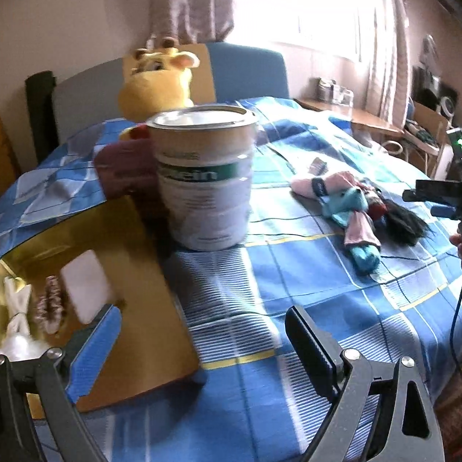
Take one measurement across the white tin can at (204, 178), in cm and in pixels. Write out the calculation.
Real size: about 11.0 cm
Edge pixels: (159, 186), (252, 170)
Size in pixels = sqrt((252 - 159)^2 + (186 - 170)^2) = 94 px
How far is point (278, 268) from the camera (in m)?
0.265
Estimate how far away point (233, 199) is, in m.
0.250
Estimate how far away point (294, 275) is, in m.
0.256
